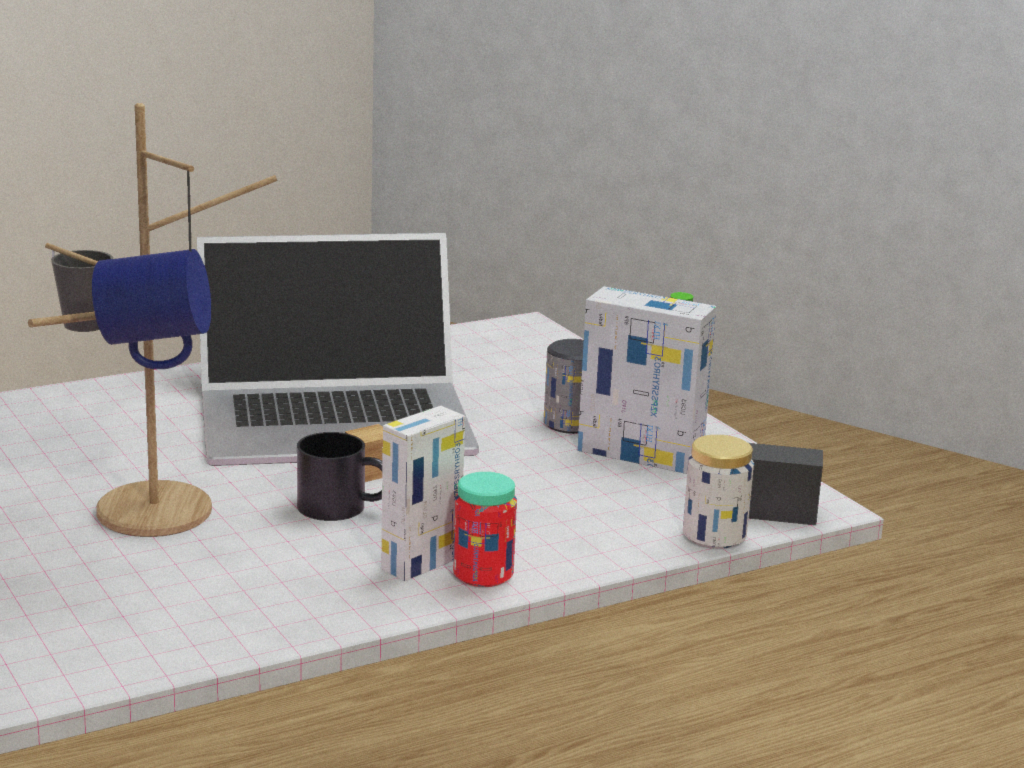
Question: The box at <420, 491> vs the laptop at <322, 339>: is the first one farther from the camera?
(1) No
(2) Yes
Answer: 1

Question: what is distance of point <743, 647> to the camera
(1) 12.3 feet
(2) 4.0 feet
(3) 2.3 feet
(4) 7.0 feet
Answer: 1

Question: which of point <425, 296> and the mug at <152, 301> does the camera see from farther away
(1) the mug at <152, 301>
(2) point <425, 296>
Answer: 2

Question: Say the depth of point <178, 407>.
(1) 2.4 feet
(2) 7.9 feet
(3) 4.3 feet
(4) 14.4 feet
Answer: 2

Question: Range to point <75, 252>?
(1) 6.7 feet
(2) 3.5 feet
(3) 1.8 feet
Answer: 1

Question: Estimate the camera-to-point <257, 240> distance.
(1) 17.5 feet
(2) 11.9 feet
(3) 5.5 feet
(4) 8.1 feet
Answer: 4

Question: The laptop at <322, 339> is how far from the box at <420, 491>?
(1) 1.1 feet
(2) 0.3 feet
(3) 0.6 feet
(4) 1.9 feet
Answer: 4

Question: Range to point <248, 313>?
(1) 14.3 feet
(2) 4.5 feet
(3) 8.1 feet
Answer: 3

